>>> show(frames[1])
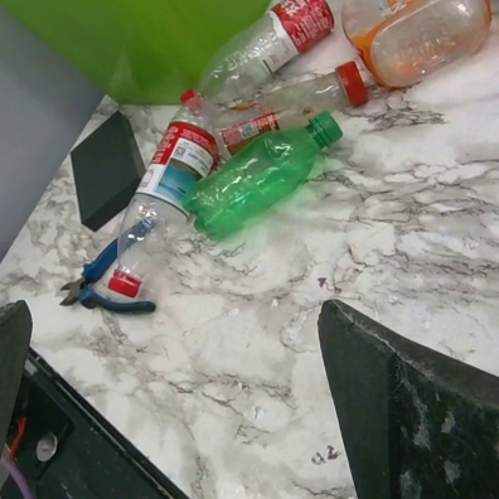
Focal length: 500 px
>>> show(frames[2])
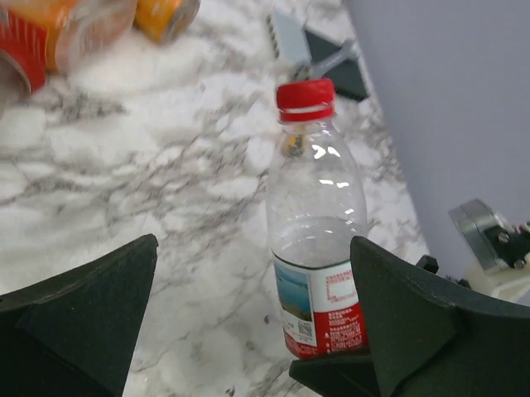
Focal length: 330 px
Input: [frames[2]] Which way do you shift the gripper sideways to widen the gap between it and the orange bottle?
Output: right
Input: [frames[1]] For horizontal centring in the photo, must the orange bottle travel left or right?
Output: left
